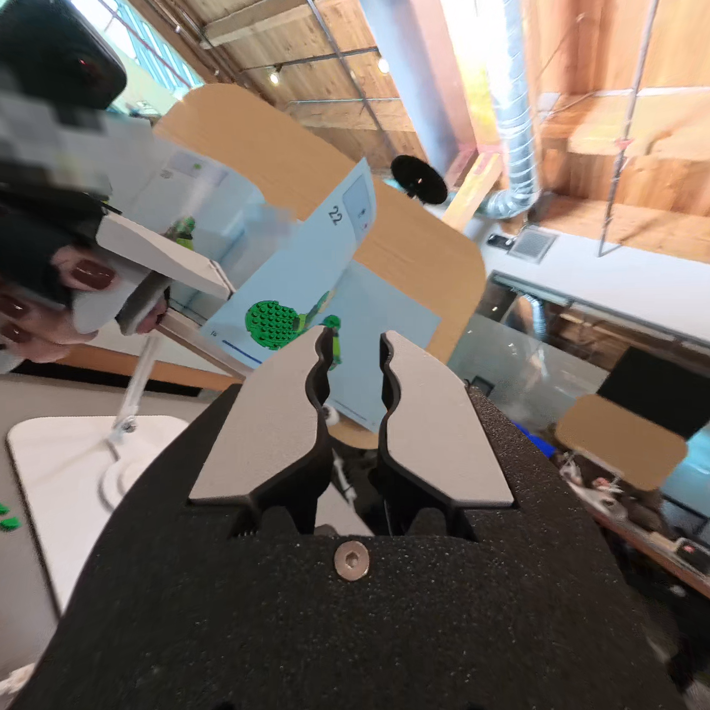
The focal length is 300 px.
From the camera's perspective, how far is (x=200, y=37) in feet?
14.52

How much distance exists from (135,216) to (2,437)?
21.8 centimetres

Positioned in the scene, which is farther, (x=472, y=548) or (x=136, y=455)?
(x=136, y=455)

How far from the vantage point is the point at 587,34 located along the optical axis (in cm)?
204.3

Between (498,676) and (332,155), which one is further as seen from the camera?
(332,155)

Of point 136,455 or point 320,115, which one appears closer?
point 136,455

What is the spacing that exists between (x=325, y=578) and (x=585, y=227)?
14.209ft

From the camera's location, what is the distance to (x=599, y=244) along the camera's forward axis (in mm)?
2949

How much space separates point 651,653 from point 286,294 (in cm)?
16.8

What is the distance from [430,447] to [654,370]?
55.59 inches

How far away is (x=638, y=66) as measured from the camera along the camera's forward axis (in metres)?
1.60

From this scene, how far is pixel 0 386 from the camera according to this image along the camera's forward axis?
295 mm

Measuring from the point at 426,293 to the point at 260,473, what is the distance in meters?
0.25

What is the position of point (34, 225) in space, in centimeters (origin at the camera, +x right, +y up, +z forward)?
(-13.3, 5.4, 12.3)

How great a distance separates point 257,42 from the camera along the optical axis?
4.05 metres

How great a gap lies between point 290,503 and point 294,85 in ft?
19.88

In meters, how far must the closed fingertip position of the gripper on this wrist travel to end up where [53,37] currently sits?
0.20

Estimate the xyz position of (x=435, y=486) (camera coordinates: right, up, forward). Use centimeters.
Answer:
(1.8, -2.9, 6.5)

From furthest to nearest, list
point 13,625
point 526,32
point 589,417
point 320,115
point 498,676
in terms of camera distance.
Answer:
point 320,115 → point 526,32 → point 589,417 → point 13,625 → point 498,676

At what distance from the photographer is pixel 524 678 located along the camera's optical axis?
0.04 m

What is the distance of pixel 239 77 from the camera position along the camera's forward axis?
4804 mm

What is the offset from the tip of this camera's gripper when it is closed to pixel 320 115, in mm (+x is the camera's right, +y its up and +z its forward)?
(-509, 3514, 4241)

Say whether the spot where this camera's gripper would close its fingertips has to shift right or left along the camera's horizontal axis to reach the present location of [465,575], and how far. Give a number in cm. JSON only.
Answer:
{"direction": "right", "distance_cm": 1.7}

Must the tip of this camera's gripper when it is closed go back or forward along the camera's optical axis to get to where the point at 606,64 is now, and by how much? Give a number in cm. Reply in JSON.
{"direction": "forward", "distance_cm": 199.0}

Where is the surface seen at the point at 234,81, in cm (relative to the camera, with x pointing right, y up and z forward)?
(-200.1, 452.5, 493.6)

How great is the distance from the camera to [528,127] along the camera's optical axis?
2055mm

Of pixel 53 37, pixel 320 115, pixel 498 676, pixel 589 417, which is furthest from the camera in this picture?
pixel 320 115
